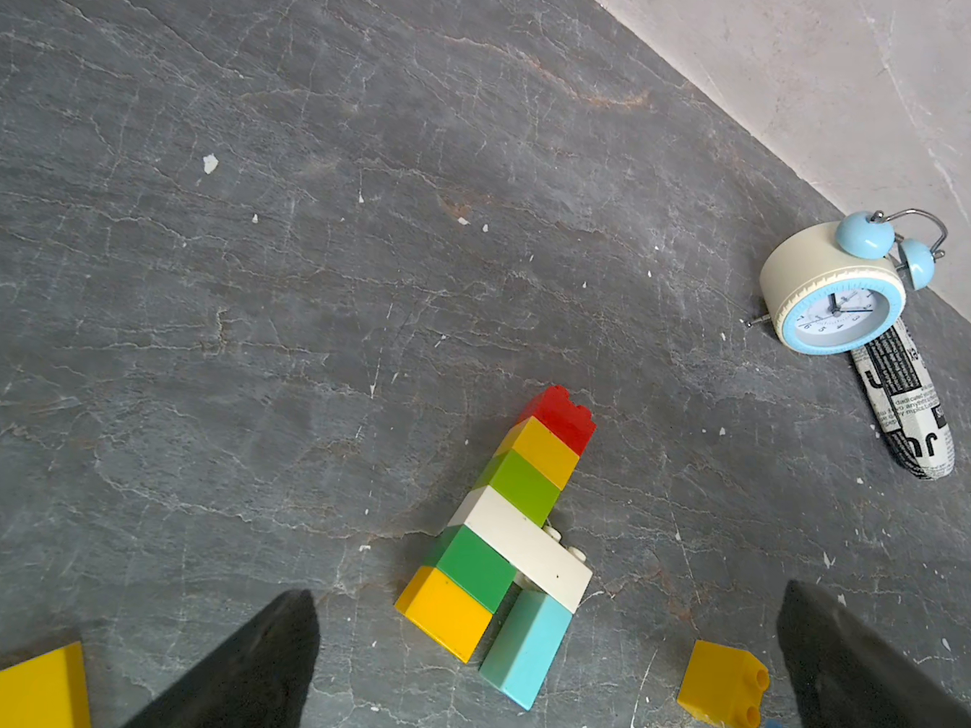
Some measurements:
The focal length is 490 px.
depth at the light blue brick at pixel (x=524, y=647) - 204 millimetres
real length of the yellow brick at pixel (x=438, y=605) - 36 millimetres
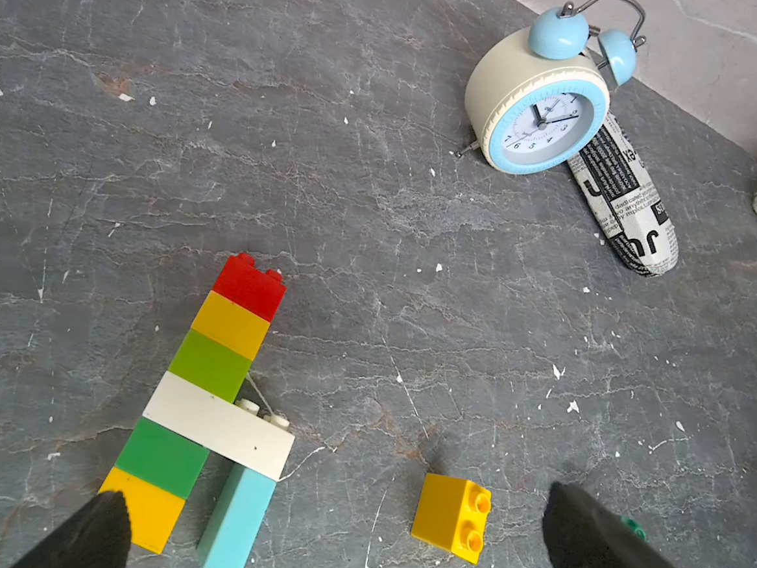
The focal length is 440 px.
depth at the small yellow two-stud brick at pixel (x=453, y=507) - 216 millimetres
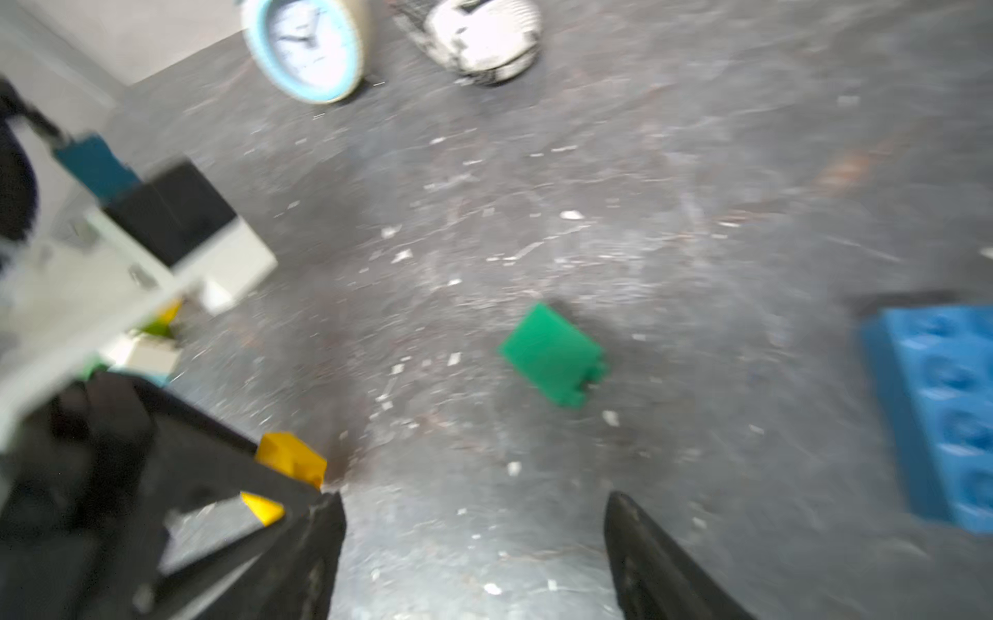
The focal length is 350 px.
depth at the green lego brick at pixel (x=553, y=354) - 163 millimetres
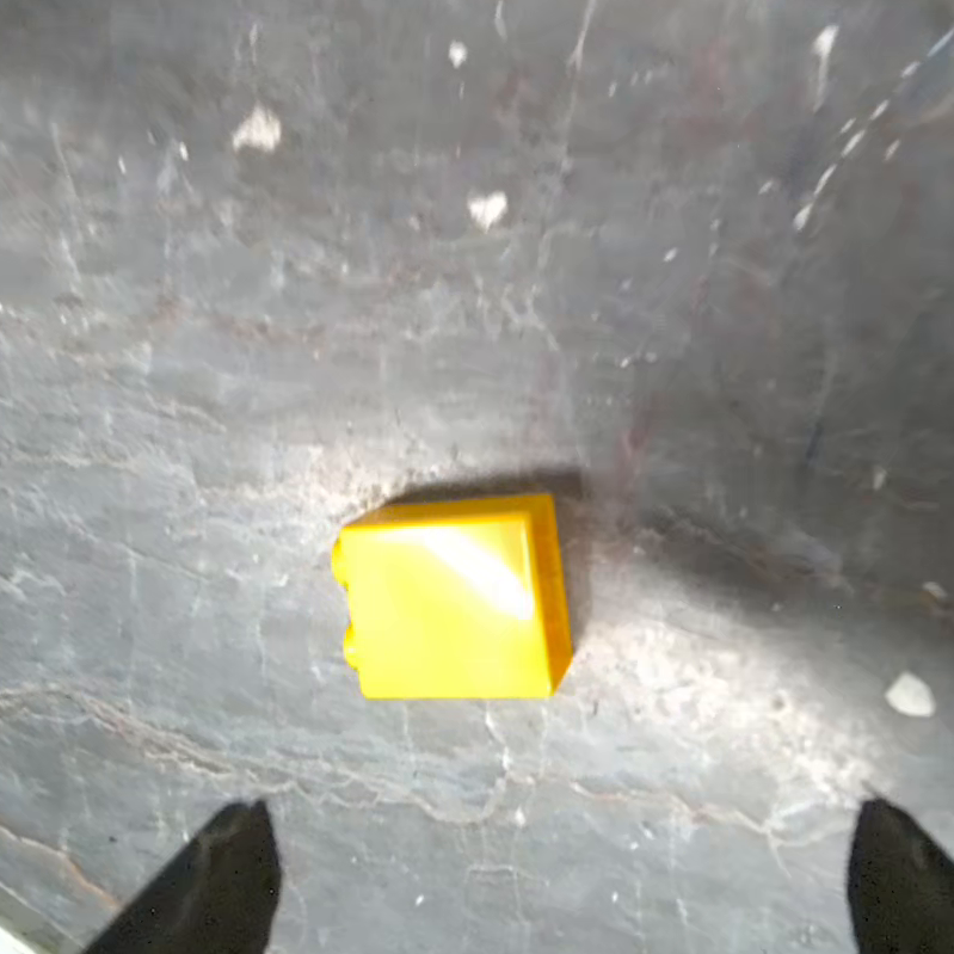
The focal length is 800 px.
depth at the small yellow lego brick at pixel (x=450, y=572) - 145 millimetres
